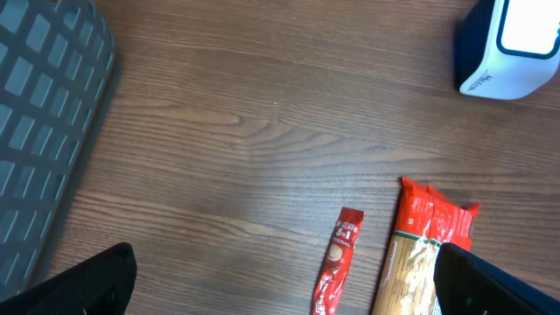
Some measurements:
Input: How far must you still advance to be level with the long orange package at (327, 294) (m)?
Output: ~0.139 meters
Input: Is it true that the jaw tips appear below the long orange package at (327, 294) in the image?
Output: no
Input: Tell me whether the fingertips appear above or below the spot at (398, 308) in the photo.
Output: above
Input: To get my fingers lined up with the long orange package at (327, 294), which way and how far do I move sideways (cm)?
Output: 5.0 centimeters right
